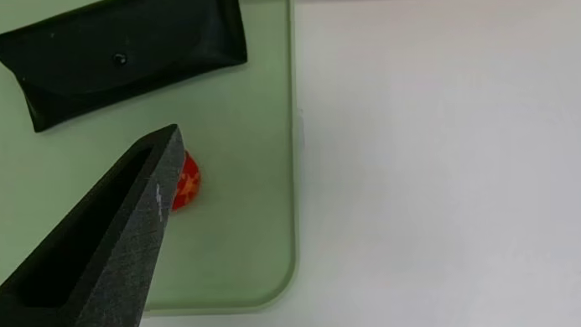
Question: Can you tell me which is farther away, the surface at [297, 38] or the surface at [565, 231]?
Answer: The surface at [297, 38]

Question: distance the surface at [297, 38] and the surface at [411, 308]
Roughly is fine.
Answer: 213 millimeters

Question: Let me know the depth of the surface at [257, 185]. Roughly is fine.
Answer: 391 millimeters

